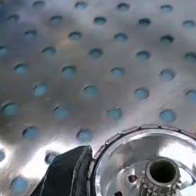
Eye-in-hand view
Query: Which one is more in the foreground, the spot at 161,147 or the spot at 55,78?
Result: spot at 161,147
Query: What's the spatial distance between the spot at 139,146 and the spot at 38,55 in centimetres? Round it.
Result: 8
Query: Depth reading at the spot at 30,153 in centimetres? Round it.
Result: 13
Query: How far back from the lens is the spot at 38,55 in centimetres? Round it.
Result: 16
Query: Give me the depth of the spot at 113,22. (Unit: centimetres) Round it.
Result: 17
